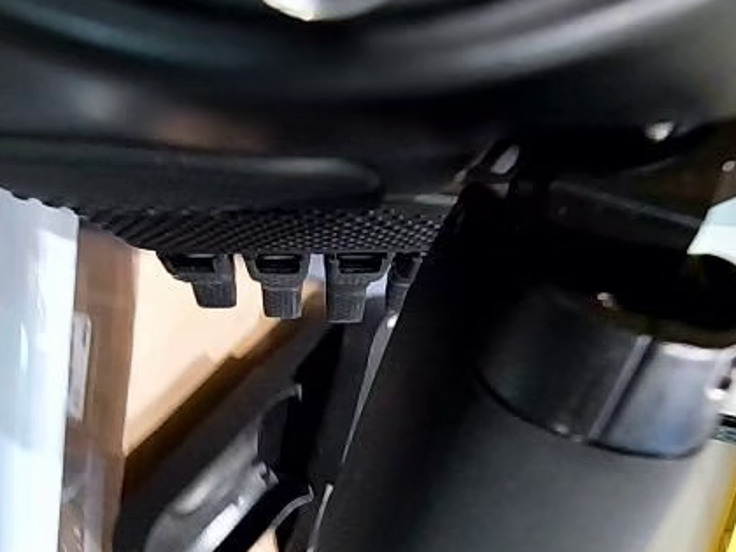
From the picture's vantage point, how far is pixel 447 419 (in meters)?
0.060

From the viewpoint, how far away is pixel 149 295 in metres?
0.336

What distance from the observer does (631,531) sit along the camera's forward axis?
6.1cm

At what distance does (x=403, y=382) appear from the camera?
0.217ft

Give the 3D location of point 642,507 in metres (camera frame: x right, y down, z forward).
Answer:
(0.031, 0.027, 0.060)

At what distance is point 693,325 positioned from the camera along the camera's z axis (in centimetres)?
5.4

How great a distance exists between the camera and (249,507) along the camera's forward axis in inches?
15.63

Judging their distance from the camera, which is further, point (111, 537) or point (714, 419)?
point (111, 537)

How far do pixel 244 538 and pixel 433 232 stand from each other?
1.253 ft

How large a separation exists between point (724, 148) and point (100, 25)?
0.057 meters

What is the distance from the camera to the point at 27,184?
6.1cm

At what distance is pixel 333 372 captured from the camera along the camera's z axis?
0.432 m

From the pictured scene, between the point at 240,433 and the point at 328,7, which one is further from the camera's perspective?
the point at 240,433

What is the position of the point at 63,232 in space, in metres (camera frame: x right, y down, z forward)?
(-0.120, -0.017, 0.204)

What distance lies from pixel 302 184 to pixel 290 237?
4.3cm

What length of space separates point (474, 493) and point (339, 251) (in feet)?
0.216

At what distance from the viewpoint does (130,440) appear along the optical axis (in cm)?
33.2

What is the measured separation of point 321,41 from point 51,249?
0.642 ft

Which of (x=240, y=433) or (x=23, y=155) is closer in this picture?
(x=23, y=155)

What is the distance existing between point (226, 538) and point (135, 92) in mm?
409

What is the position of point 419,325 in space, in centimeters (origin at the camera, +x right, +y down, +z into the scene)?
(0.6, 0.6, 6.6)
